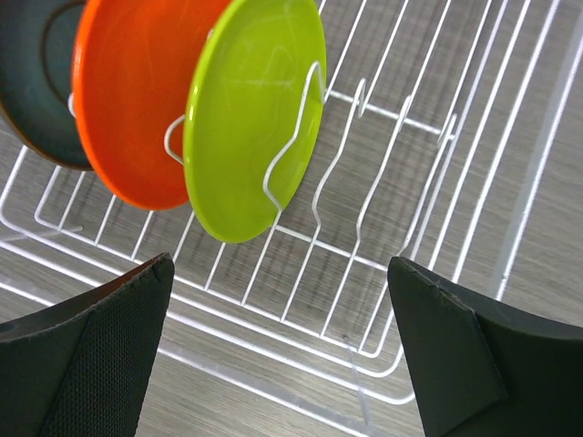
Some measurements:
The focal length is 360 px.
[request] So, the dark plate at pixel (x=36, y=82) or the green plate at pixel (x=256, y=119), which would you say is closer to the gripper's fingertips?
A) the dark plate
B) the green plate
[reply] B) the green plate
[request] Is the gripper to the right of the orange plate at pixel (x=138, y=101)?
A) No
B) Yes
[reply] B) Yes
